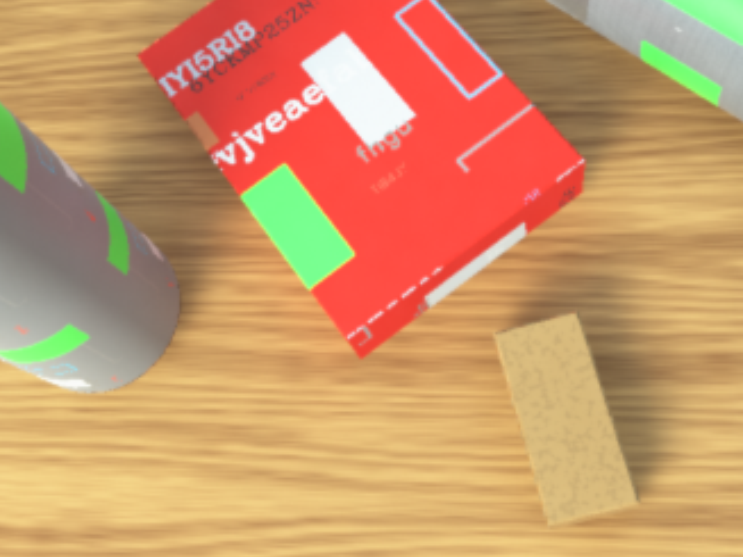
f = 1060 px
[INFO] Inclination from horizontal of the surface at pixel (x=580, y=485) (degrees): 0
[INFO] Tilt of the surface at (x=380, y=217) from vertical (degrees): 90
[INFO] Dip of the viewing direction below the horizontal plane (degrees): 72
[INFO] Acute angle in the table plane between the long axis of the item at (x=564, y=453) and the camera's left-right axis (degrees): 77
